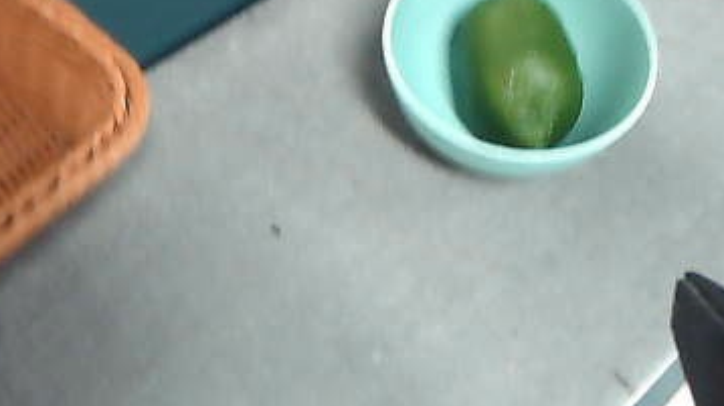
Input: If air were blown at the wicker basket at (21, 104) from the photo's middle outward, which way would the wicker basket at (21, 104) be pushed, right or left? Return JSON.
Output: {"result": "left"}
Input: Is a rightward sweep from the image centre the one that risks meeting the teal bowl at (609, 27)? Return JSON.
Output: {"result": "yes"}
